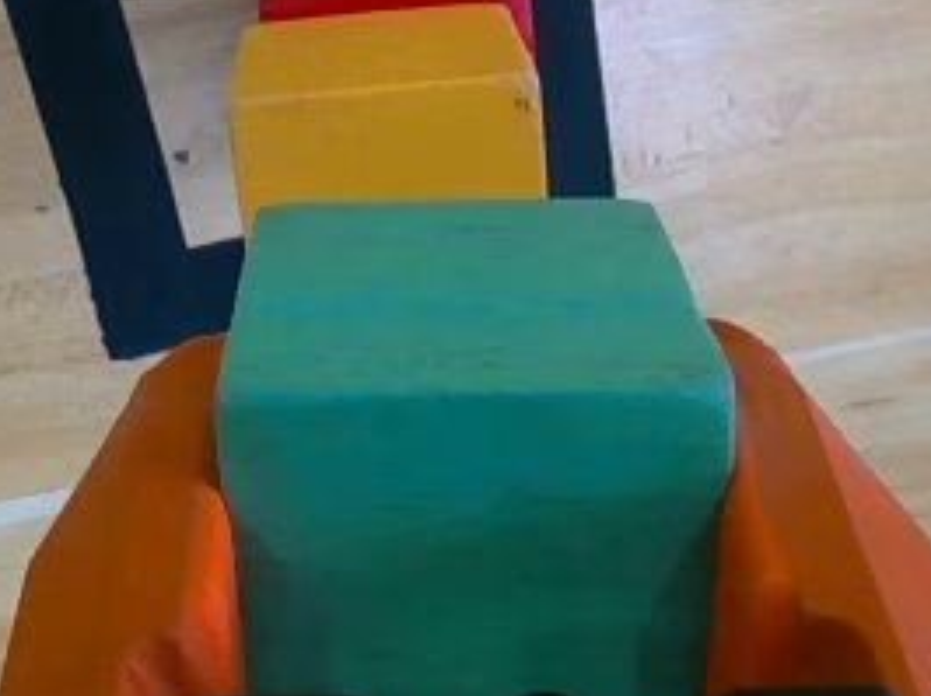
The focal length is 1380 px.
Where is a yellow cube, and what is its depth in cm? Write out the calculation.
Pixel: (376, 106)
Edge pixels: (233, 131), (535, 93)
Size in pixels = √((535 - 233)² + (131 - 93)²) = 304 px
Real size ≈ 3.7 cm
Distance from the camera = focal length · real size / size in pixels = 1380 · 3.7 / 304 = 16.8 cm
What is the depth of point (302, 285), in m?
0.12
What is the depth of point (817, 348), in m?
0.28
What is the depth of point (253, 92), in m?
0.17
